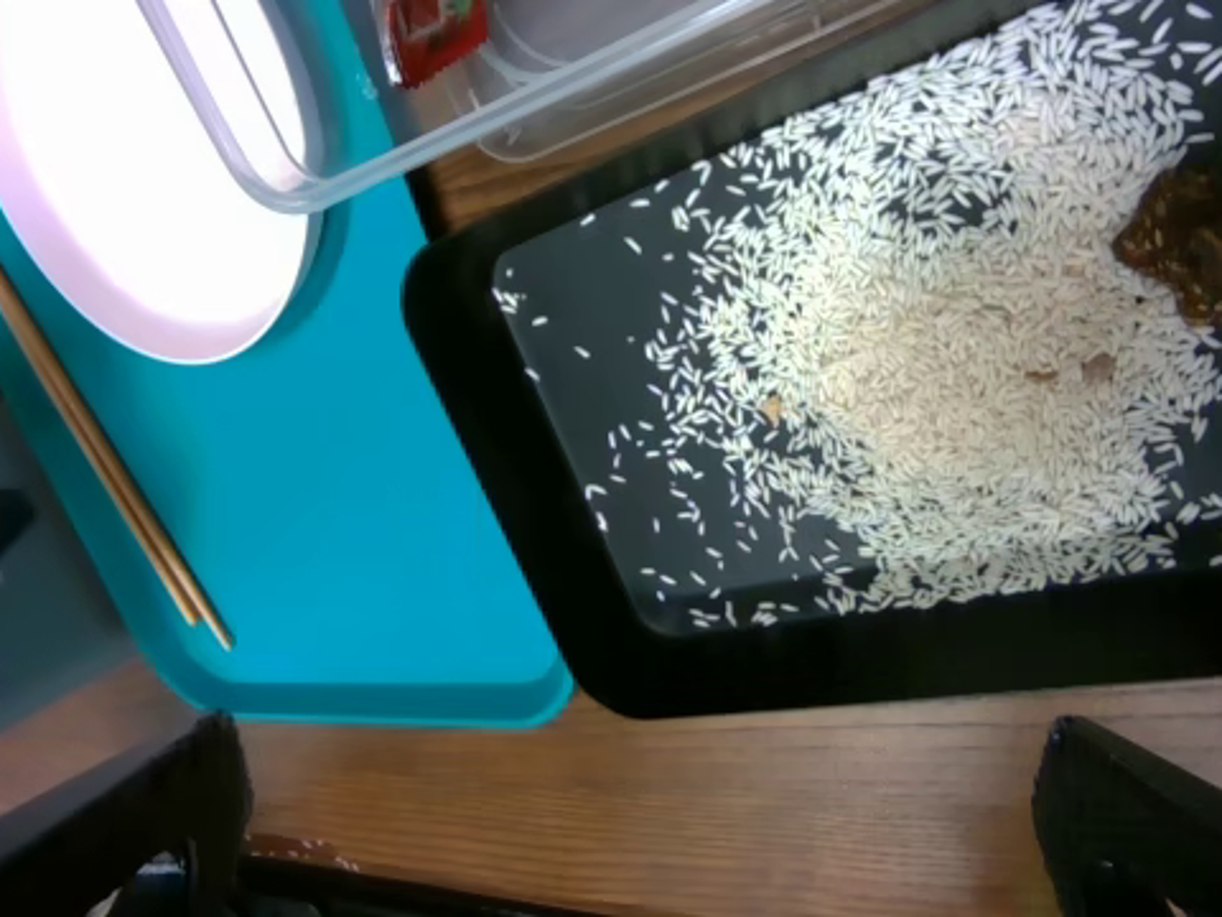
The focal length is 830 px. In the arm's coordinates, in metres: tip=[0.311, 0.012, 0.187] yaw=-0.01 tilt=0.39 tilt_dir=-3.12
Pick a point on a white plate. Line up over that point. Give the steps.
White plate: pixel (171, 258)
Going straight down, the gripper lands at: (874, 326)
Offset right in the image ~ -0.298 m
Offset up in the image ~ -0.004 m
Image right, in the arm's axes = (cos(yaw), sin(yaw)) = (cos(-0.01), sin(-0.01)) = (1.000, -0.010)
Image up, in the arm's axes = (-sin(yaw), cos(yaw)) = (0.010, 1.000)
Move = offset right * image right + offset up * image up = -0.298 * (1.000, -0.010) + (-0.004) * (0.010, 1.000) = (-0.298, -0.001) m
Target = tip + move = (0.311, 0.012) + (-0.298, -0.001) = (0.013, 0.011) m
Distance to move = sqrt((-0.298)**2 + (-0.001)**2) = 0.298 m
Lined up to begin with (within 0.02 m)? 0.298 >= 0.02, so no
